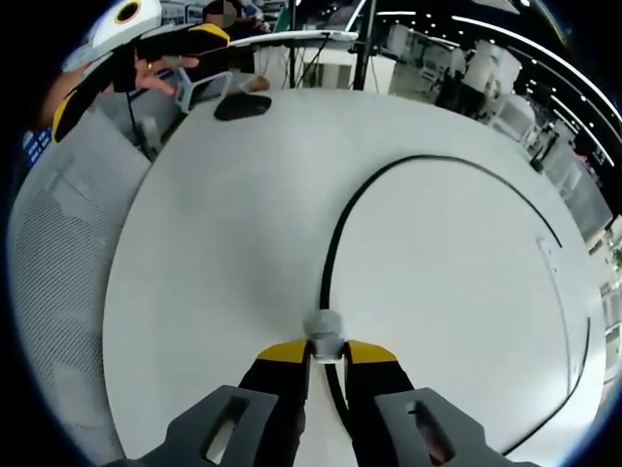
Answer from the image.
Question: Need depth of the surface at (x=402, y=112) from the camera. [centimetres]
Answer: around 33.4 centimetres

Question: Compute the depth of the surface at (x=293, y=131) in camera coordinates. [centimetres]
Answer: around 24.7 centimetres

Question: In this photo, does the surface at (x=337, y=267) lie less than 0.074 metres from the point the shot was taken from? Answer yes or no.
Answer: no

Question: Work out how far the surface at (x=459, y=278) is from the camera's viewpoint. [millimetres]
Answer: around 150 millimetres

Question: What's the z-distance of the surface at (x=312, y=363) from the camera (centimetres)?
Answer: around 11.2 centimetres

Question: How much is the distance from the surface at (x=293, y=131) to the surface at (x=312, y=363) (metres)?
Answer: around 0.264 metres

